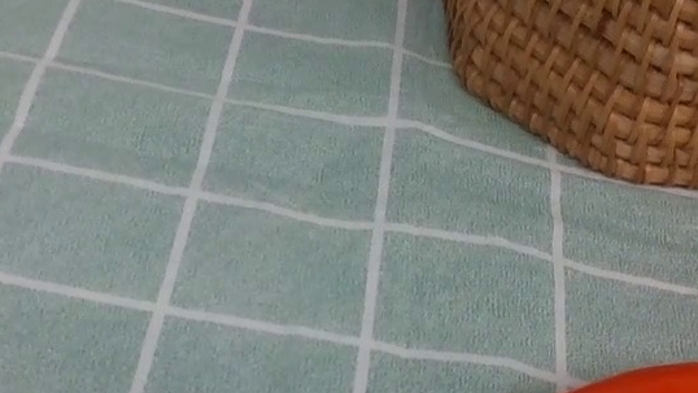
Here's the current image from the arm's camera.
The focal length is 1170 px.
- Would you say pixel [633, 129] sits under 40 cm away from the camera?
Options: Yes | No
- Yes
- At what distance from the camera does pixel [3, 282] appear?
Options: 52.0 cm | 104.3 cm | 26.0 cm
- 26.0 cm
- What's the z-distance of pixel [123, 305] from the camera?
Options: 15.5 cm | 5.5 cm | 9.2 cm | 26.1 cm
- 26.1 cm
